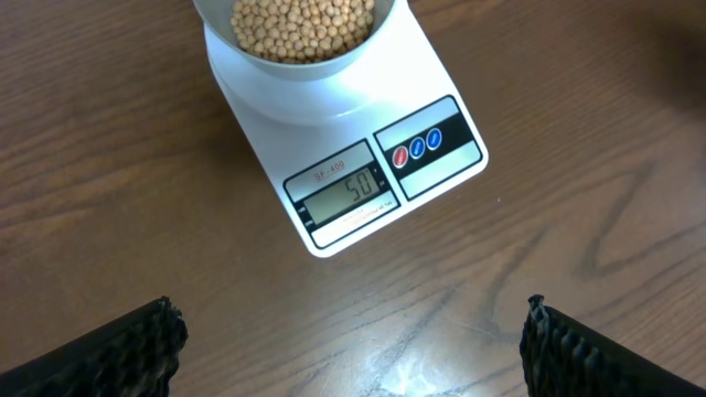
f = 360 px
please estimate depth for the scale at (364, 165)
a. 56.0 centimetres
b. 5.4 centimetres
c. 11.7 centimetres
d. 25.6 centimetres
d
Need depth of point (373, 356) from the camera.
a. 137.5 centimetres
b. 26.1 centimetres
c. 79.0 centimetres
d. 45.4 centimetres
b
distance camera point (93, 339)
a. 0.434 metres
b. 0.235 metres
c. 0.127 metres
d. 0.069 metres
d
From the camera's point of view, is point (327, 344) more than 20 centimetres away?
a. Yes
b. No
a
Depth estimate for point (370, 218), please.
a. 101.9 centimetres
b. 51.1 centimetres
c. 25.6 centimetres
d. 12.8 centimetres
c
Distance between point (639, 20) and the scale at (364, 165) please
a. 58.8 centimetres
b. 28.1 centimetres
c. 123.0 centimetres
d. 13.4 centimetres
b
